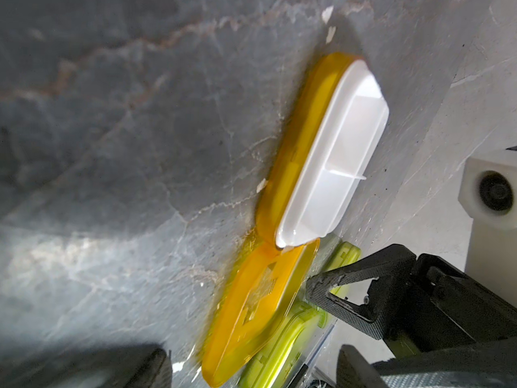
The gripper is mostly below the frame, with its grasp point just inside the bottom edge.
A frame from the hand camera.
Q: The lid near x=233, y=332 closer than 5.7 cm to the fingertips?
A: yes
